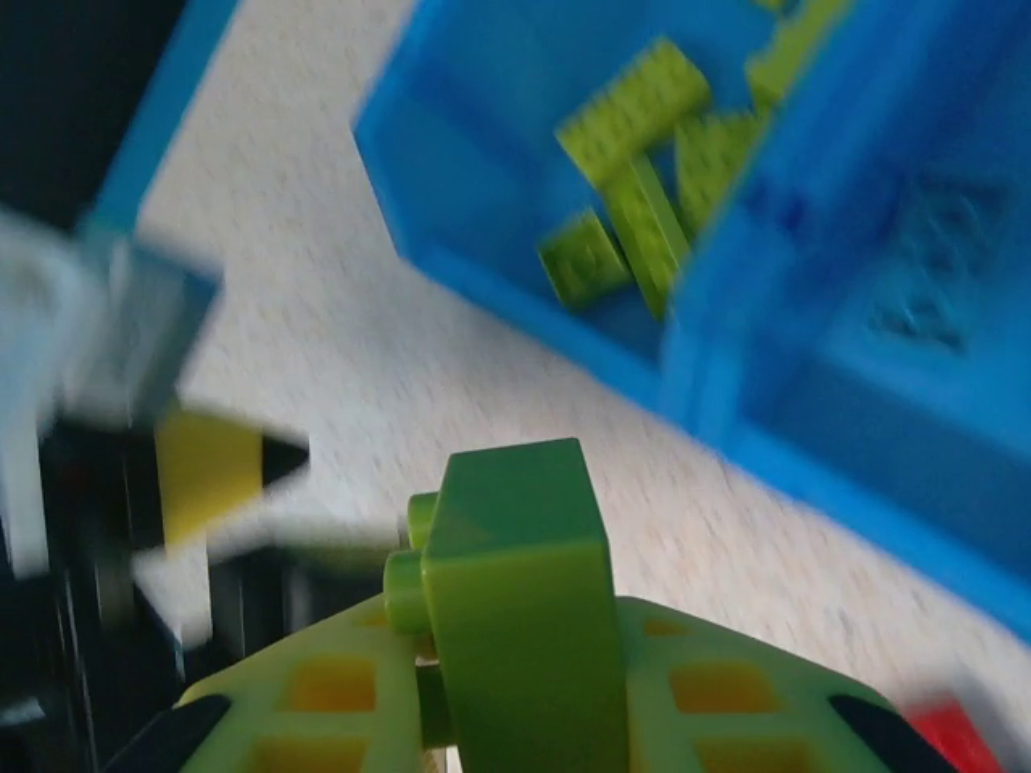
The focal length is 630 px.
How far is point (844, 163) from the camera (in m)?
0.15
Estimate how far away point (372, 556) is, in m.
0.15
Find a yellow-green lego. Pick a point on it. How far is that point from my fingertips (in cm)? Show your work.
Where the fingertips would meet: at (527, 627), depth: about 9.3 cm
Yellow-green lego: at (635, 113), depth: about 28.0 cm
Forward = object depth - fingertip depth = 28.0 - 9.3 = 18.7 cm
Right of the fingertips: about 5.1 cm
Down from the fingertips: about -15.9 cm
Straight-line distance = sqrt(forward^2 + right^2 + down^2) = sqrt(18.7^2 + 5.1^2 + (-15.9)^2) = 25.1 cm
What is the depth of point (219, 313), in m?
0.42
